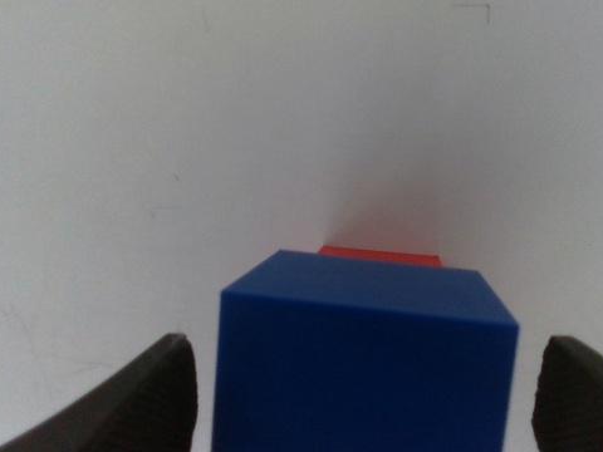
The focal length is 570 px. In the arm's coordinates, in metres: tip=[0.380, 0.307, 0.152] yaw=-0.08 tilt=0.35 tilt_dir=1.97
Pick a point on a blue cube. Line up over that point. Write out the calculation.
Blue cube: pixel (363, 358)
Going straight down, the gripper lands at: (374, 351)
Error right in the picture ≈ -0.002 m
Error up in the picture ≈ -0.002 m
Picture right, in the arm's axes = (cos(yaw), sin(yaw)) = (cos(-0.08), sin(-0.08)) = (0.997, -0.080)
Picture up, in the arm's axes = (-sin(yaw), cos(yaw)) = (0.080, 0.997)
Move = error right * picture right + error up * picture up = -0.002 * (0.997, -0.080) + (-0.002) * (0.080, 0.997) = (-0.002, -0.002) m
Goal = tip + move = (0.380, 0.307) + (-0.002, -0.002) = (0.378, 0.305) m
Length of the move = sqrt((-0.002)^2 + (-0.002)^2) = 0.003 m
Already lined up (within 0.02 m)? 0.003 < 0.02, so yes
